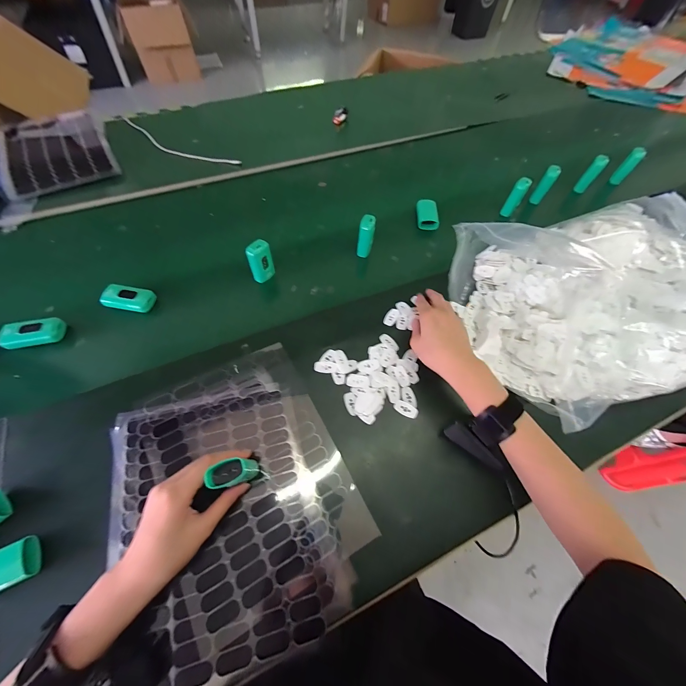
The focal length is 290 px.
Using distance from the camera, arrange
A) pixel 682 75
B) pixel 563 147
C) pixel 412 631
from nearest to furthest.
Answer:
pixel 412 631 < pixel 563 147 < pixel 682 75

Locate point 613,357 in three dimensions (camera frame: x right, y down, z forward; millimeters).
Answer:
(351, 19, 377)

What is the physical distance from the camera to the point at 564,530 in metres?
0.28

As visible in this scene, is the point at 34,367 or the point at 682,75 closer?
the point at 34,367

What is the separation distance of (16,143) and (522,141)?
1137 millimetres

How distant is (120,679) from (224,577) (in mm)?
90

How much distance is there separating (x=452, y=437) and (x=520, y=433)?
0.242 feet

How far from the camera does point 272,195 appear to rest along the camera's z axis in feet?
1.92

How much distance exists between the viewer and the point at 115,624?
237 mm

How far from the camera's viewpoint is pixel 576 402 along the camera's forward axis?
387 mm

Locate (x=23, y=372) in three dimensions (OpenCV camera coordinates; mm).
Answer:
(-438, 40, 397)

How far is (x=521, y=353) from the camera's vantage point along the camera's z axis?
0.40m

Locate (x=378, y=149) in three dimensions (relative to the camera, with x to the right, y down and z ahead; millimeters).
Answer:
(85, -461, 691)

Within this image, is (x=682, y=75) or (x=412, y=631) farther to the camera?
(x=682, y=75)

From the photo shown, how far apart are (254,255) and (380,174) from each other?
407mm

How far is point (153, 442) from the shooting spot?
34.1 cm

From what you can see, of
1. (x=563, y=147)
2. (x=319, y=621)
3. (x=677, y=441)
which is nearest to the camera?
(x=319, y=621)

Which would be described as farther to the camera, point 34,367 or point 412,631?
point 34,367

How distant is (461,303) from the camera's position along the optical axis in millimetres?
456

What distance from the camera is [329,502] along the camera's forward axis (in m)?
0.33

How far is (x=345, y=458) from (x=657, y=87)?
144.7 cm

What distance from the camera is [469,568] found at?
81.4 cm

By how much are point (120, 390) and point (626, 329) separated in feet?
2.22
